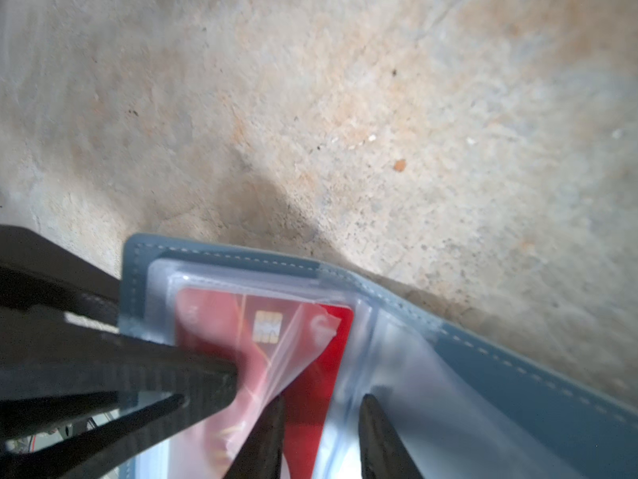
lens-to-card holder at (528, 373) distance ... 7.1 cm
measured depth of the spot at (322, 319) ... 8.6 cm
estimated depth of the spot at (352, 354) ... 8.7 cm
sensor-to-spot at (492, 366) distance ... 7.3 cm
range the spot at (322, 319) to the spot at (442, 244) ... 4.3 cm
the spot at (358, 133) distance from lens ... 8.9 cm
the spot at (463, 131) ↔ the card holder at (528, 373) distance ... 6.3 cm
